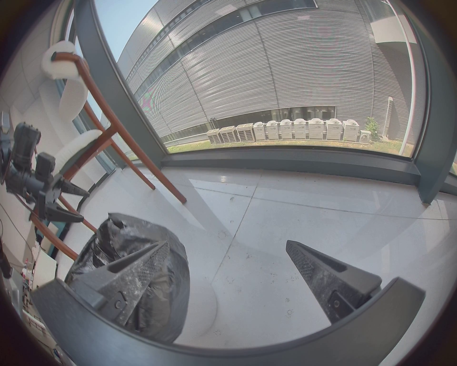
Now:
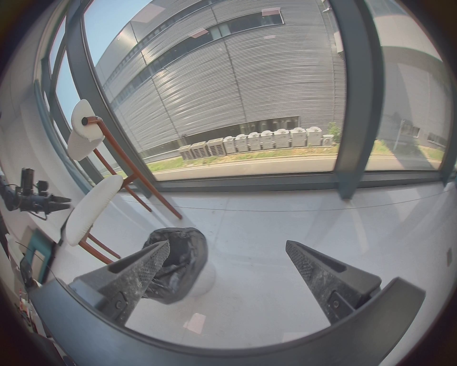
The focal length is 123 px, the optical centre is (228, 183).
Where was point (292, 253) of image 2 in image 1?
on the gripper
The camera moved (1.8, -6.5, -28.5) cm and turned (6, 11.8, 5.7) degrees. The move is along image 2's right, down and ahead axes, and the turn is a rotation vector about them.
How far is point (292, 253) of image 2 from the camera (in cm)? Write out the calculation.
In image 1: it moves with the camera, so can't triangulate
Depth ≈ 8.4 cm
